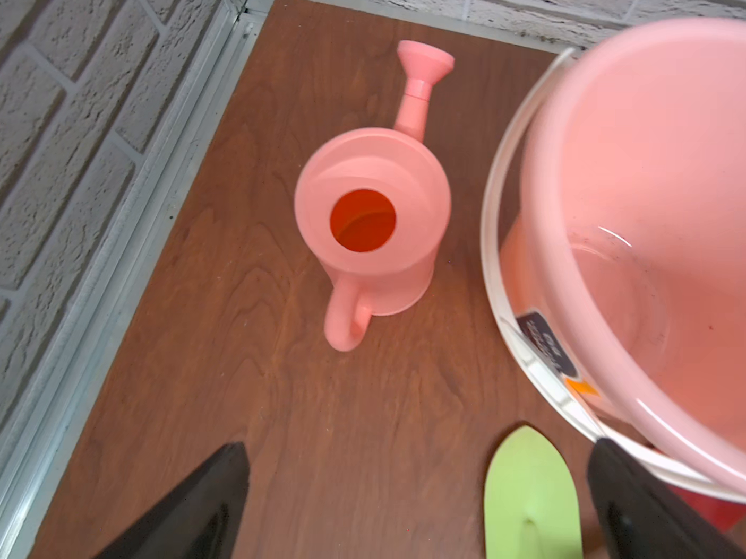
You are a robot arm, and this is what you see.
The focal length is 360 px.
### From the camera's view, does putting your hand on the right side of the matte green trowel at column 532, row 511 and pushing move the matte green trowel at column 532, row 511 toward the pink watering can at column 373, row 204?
yes

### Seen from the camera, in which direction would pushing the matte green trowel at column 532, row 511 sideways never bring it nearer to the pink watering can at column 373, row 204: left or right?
right

